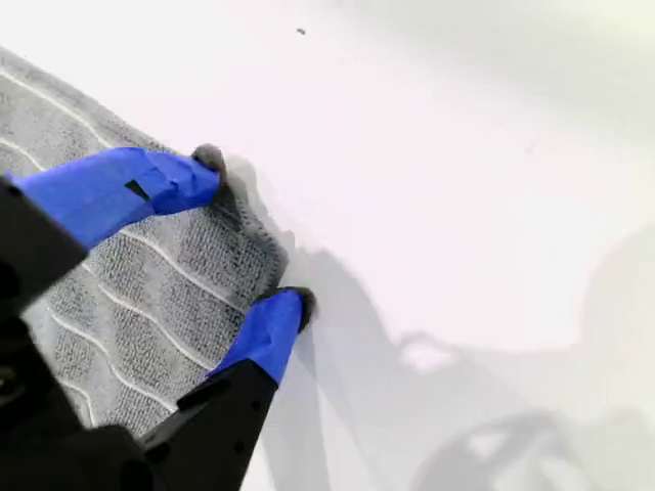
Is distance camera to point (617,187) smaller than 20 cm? yes
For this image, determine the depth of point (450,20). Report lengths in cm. 12.0 cm
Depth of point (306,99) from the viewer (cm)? 13.6 cm
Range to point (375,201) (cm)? 13.3 cm
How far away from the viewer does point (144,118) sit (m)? 0.159 m
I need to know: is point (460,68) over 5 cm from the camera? yes
